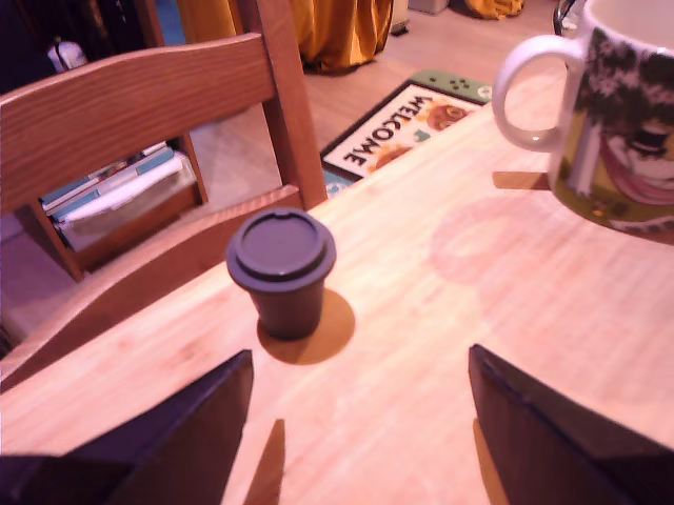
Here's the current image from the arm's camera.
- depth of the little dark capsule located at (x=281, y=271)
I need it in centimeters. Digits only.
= 14.7
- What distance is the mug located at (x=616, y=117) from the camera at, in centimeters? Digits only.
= 18.4
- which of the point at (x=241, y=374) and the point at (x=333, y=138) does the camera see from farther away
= point at (x=333, y=138)
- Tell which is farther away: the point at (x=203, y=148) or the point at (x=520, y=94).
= point at (x=203, y=148)
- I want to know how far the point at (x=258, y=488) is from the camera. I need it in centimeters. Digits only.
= 14.2
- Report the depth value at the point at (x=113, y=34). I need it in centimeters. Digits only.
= 98.3
